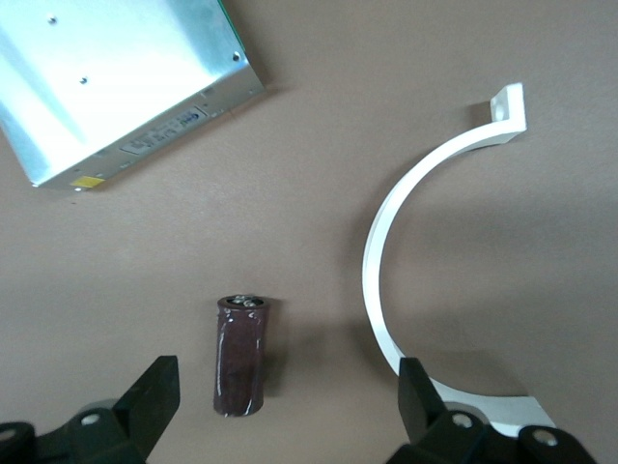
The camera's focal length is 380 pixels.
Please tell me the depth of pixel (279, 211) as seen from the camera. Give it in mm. 222 mm.
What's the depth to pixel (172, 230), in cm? 23 cm.
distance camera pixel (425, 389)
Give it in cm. 12 cm.
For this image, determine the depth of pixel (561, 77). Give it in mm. 207 mm.
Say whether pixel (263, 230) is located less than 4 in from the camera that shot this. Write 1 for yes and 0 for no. 0
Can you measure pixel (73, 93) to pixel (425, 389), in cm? 21 cm.
